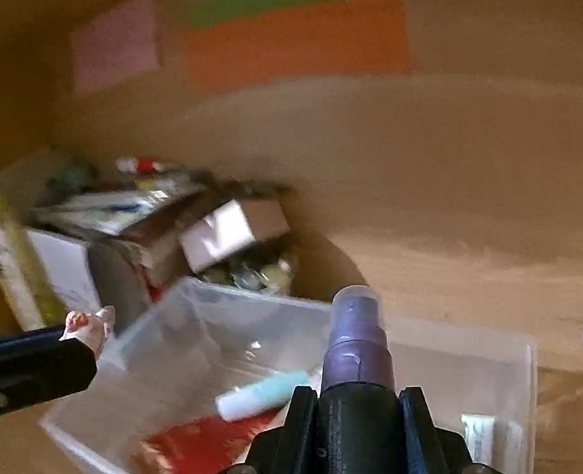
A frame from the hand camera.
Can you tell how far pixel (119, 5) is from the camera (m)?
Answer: approximately 0.351 metres
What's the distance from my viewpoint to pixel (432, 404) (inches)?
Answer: approximately 9.6 inches
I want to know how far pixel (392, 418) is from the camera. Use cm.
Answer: approximately 9.5 centimetres
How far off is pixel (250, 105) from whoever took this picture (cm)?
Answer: approximately 34.6 centimetres
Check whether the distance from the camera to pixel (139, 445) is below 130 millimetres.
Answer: no
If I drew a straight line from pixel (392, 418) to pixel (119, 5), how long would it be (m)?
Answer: approximately 0.457 metres
